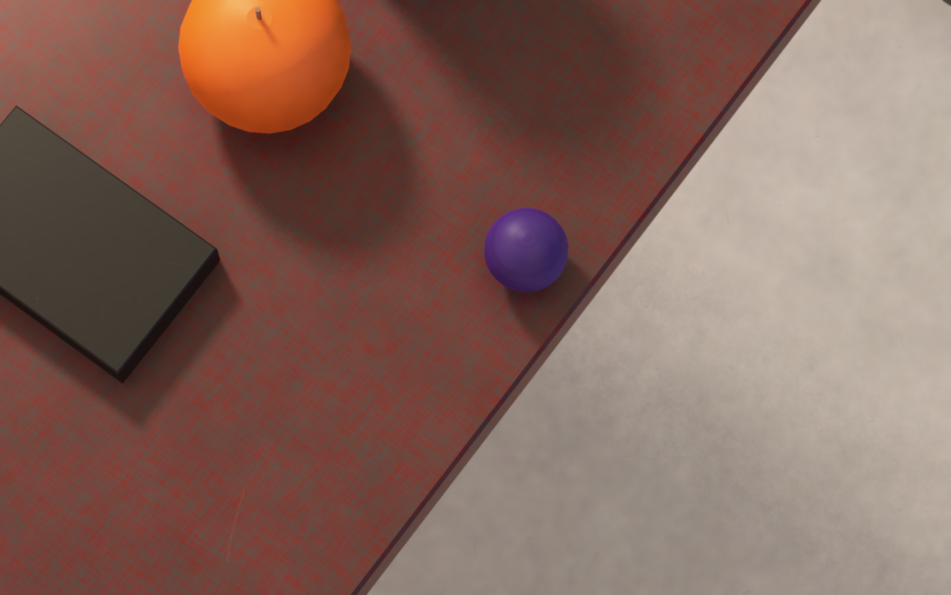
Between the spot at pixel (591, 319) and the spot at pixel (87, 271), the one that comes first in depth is the spot at pixel (87, 271).
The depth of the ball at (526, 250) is 4 feet.
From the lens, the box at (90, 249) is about 4 feet away.
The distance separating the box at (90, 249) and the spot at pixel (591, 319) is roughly 3 feet.
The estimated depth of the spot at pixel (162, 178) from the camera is 5 feet.
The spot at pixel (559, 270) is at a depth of 4 feet.
